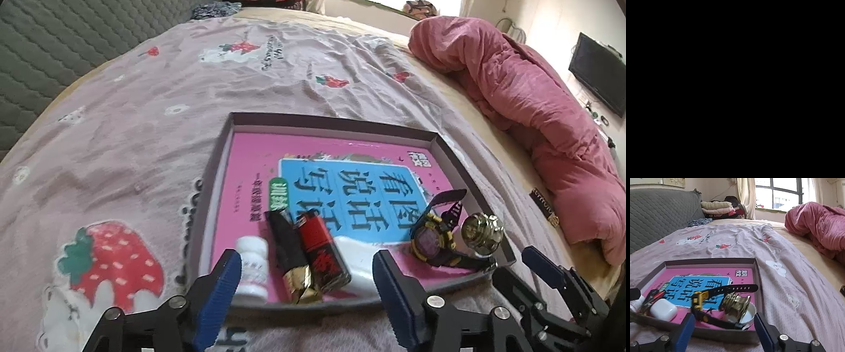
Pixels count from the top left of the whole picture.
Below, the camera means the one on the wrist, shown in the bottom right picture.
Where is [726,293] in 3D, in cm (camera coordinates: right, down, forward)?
(-2.2, 5.7, 22.2)

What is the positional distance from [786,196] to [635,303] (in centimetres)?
395.0

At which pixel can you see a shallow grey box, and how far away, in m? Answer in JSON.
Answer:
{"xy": [759, 281], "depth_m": 0.236}

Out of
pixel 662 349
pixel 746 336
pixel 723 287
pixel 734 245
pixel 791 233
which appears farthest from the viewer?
pixel 791 233

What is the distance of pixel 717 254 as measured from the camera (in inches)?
17.42

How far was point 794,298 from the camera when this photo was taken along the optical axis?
22.7 cm

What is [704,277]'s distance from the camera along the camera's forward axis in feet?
0.954

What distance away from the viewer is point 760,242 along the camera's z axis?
57.0 cm

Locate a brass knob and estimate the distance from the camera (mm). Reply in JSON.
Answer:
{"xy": [736, 303], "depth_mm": 149}

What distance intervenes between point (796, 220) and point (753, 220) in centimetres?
93.5

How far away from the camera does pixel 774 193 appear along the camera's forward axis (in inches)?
115.00

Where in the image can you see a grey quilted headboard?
[631,216]

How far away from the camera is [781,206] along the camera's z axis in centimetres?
310.4

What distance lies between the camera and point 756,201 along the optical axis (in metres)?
3.090

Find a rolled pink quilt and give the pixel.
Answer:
(840,235)

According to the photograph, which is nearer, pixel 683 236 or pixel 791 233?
pixel 683 236

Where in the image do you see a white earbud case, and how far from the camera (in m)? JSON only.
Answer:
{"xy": [662, 309], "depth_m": 0.163}

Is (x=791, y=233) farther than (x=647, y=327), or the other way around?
(x=791, y=233)

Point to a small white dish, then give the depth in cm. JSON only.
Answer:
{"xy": [750, 316], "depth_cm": 16.1}

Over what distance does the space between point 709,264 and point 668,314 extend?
0.663ft

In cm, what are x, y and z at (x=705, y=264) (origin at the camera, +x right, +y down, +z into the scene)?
(-9.6, -0.2, 34.0)

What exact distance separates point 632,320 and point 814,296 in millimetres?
419

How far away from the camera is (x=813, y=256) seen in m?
0.499
